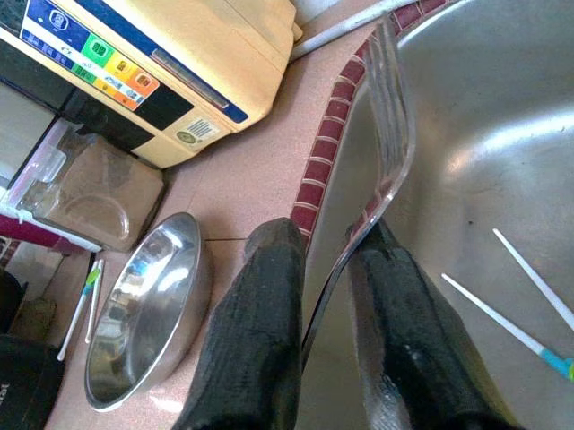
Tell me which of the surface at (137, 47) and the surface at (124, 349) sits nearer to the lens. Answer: The surface at (137, 47)
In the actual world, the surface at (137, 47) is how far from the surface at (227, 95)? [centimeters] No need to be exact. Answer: 7 cm
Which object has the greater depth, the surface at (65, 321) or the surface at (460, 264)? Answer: The surface at (65, 321)
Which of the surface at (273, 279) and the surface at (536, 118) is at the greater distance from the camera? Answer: The surface at (536, 118)
